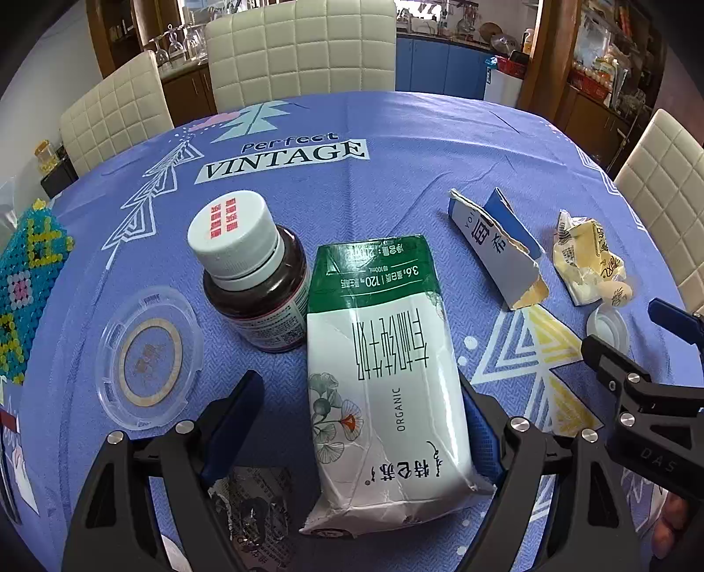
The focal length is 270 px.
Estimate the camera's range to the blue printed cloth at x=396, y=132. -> about 9.5 inches
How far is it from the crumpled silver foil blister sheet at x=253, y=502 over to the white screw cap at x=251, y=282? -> about 3.3 inches
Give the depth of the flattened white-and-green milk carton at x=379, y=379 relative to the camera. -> about 3.5 inches
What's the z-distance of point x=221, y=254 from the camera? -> about 3.0 inches
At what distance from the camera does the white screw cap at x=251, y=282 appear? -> about 3.5 inches
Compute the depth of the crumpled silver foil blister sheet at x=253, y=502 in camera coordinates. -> about 3.0 inches
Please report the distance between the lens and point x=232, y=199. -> about 3.3 inches
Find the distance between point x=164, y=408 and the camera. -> about 4.4 inches
